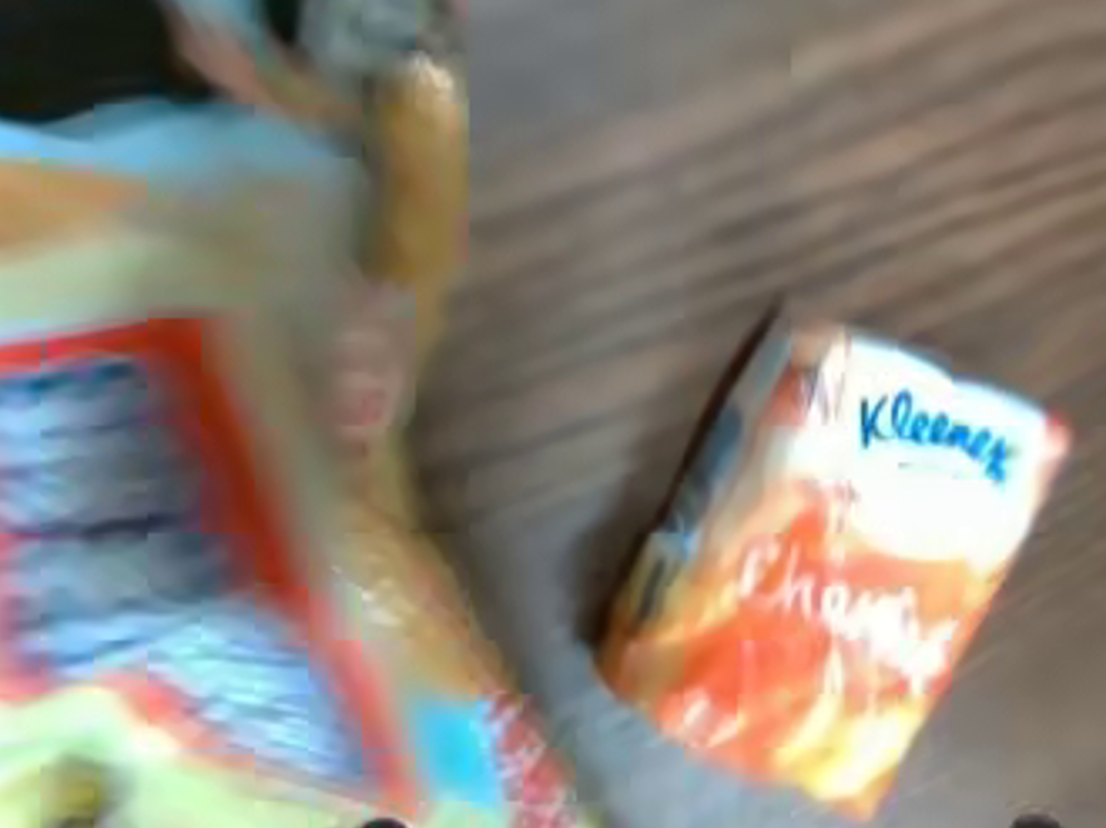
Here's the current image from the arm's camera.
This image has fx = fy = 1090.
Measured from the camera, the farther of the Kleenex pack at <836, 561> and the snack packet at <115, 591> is the Kleenex pack.
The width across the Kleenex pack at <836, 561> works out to 5.5cm.
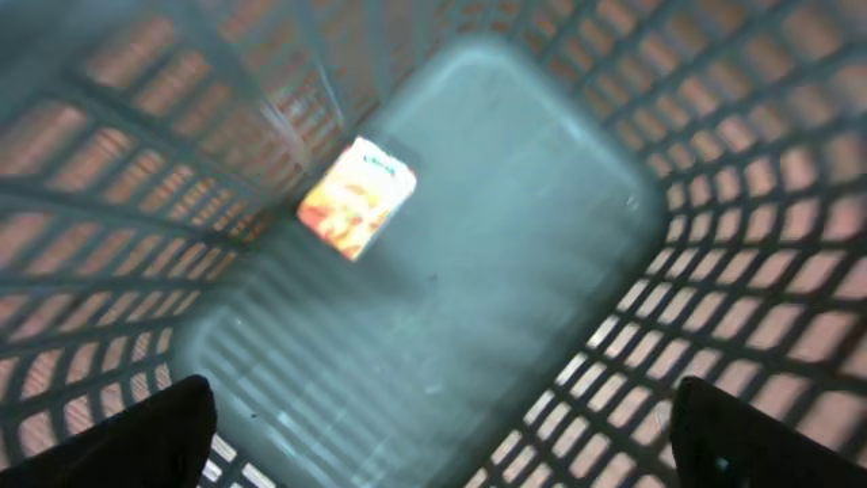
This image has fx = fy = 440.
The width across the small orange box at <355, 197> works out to 7.7cm.
